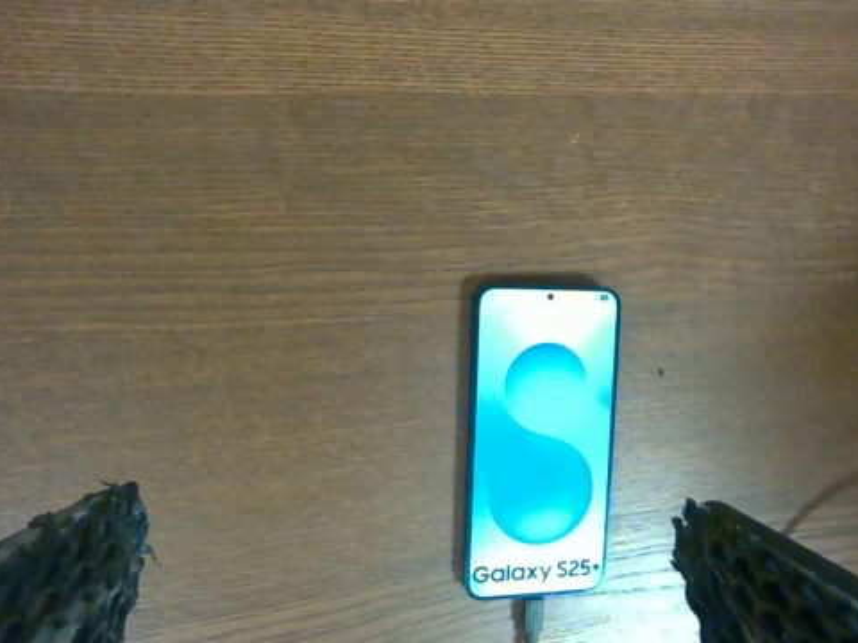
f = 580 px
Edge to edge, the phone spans 8 centimeters.
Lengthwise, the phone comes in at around 16 centimeters.
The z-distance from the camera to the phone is 29 centimeters.
